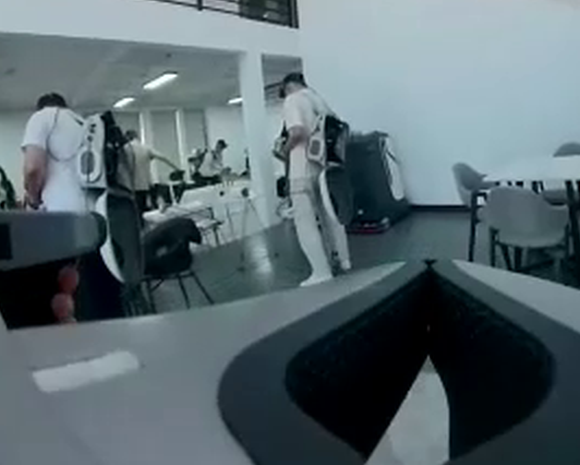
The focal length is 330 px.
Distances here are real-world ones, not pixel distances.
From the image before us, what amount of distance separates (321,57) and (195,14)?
166.0cm

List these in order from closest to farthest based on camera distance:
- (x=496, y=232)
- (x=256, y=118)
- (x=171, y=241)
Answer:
(x=496, y=232) → (x=171, y=241) → (x=256, y=118)

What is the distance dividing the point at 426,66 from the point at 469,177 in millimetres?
1607

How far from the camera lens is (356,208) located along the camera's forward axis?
3.544 metres

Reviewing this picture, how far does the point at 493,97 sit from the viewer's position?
8.387 ft

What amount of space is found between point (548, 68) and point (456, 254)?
191.4cm

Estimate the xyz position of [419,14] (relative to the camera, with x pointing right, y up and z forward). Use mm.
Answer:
(1230, 2253, 2773)

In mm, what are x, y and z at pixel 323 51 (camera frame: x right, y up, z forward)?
(306, 2289, 3930)

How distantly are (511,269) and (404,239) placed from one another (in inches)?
49.36

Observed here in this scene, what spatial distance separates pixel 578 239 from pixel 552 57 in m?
1.872

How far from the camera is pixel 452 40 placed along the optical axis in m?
2.632

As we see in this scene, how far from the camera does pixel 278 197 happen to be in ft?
15.141

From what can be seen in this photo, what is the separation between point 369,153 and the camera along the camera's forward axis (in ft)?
10.833

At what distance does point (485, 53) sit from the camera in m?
2.442

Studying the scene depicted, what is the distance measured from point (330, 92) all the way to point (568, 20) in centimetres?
300.3

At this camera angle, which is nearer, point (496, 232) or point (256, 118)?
point (496, 232)

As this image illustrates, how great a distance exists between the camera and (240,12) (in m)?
4.052

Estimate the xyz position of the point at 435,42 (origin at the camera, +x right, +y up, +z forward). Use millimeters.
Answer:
(1390, 1907, 2777)

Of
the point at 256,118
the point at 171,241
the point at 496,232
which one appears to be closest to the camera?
the point at 496,232

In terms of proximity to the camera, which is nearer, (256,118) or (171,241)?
(171,241)

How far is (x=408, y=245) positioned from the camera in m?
2.945

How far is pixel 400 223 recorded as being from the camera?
3.505 meters
